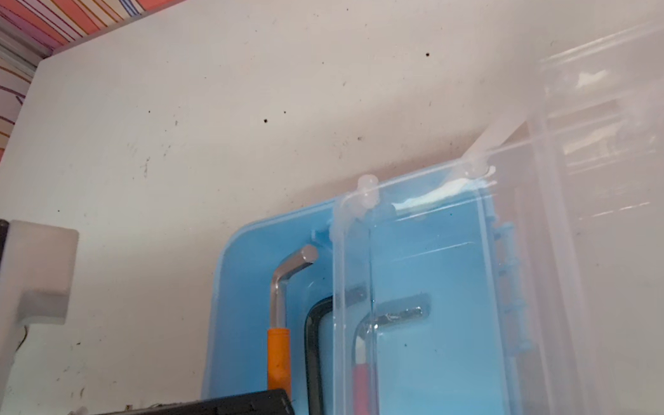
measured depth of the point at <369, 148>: 32.1 centimeters
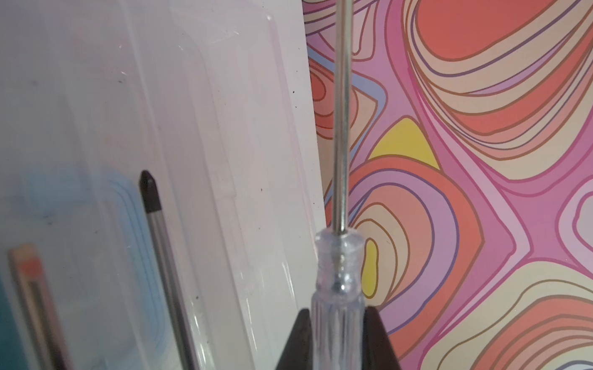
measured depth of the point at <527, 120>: 35.2 centimeters
